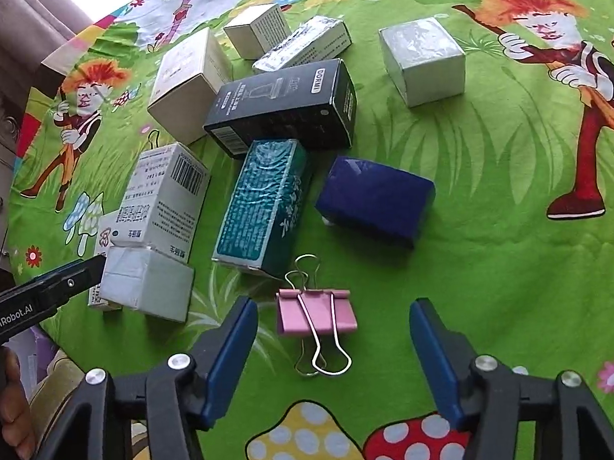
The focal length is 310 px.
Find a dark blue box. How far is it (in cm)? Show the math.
Pixel: (375, 200)
Endpoints: (325, 182), (424, 216)
Apparent span = √((424 - 325)² + (216 - 182)²) = 105 px
Real span ≈ 4.8 cm
Distance from the camera = focal length × real span / apparent span = 310 × 4.8 / 105 = 14.2 cm
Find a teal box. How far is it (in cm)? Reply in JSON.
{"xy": [264, 210], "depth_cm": 14.2}
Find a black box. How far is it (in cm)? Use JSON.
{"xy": [284, 110], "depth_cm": 14.9}
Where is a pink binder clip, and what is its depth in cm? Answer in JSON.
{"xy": [317, 315], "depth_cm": 12.3}
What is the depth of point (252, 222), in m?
0.142
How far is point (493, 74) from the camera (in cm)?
17.1
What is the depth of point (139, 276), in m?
0.135
